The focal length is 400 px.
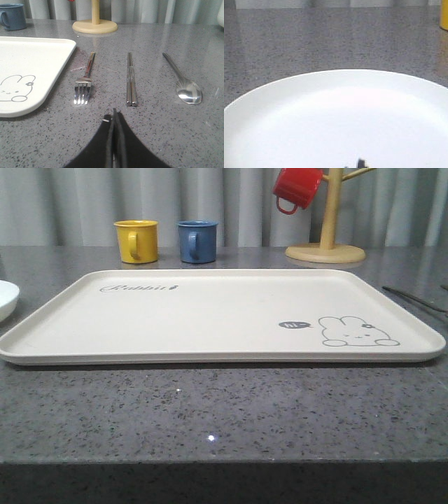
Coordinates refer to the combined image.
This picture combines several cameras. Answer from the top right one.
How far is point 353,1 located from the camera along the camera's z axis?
0.721 meters

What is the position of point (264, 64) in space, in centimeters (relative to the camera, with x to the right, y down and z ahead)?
(-8.0, -2.1, 45.8)

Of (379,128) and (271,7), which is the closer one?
(379,128)

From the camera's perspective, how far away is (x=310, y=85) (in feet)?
1.192

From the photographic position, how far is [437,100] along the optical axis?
0.318 meters

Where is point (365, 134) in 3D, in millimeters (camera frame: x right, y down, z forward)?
(22, 38, 297)

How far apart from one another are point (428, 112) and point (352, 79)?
8.2cm

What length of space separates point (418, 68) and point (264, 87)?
0.171 meters

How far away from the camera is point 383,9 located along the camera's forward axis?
698mm

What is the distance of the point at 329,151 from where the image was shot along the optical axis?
10.99 inches

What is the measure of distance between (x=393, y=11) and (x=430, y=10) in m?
0.062

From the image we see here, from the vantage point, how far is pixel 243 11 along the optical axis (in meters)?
0.719

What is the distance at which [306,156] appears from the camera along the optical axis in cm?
27.4

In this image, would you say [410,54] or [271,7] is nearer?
[410,54]

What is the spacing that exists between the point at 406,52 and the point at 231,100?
0.704ft

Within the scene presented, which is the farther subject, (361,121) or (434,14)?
(434,14)

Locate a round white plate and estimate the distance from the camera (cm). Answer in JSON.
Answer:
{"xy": [345, 137], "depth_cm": 29.6}

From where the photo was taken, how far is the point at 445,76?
403mm
